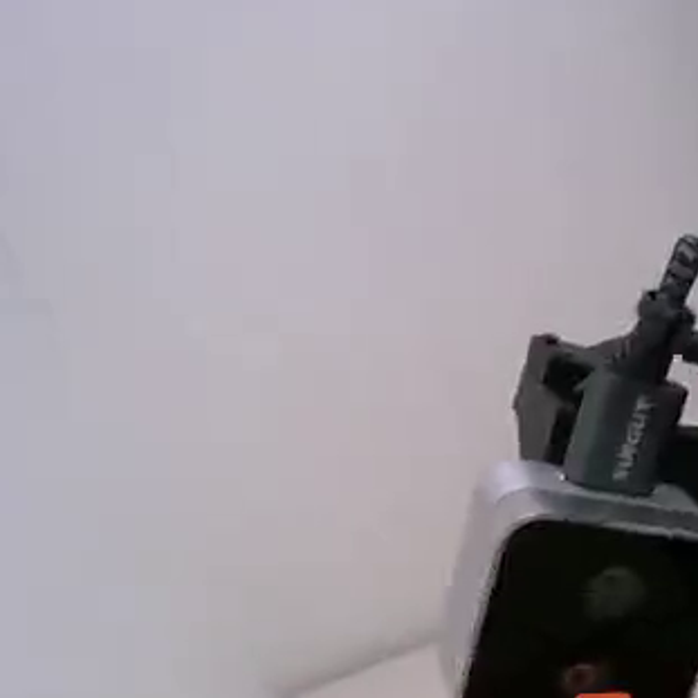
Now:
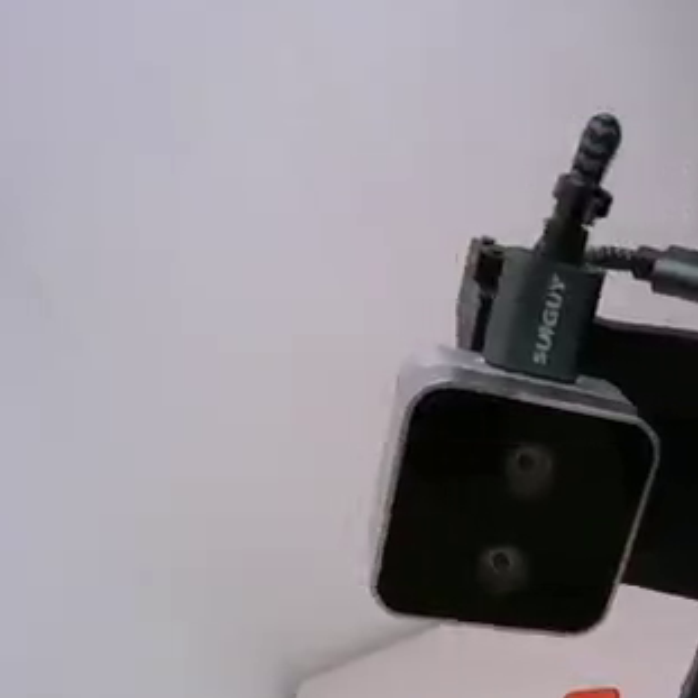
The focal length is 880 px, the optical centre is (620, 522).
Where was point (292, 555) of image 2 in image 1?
[292, 567]
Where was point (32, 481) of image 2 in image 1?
[36, 492]
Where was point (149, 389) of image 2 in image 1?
[152, 399]
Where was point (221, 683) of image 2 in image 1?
[219, 695]
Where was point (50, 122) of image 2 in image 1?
[60, 133]
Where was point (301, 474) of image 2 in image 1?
[303, 486]
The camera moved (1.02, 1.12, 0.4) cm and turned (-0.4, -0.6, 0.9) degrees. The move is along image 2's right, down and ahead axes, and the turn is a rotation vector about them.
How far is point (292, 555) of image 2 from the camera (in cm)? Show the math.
Same point in image 1: (292, 567)
Lens distortion: small
Without the rotation = (292, 567) rotated by (0.4, 0.6, -0.9) degrees = (303, 566)
Disparity in x = 303 - 292 = 11 px
Pixels from centre = 303 - 620 = -317 px
Depth = (focal length × move right - pixels from centre × move ahead) / disparity = (880 × 1.02 - (-317) × 0.4) / 11 = (897.6 - (-126.8)) / 11 = 1024.4 / 11 = 93.1 cm
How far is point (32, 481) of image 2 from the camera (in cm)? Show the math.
Same point in image 1: (36, 492)
Lens distortion: too large to triangulate
Depth by eye ≈ 69.5 cm
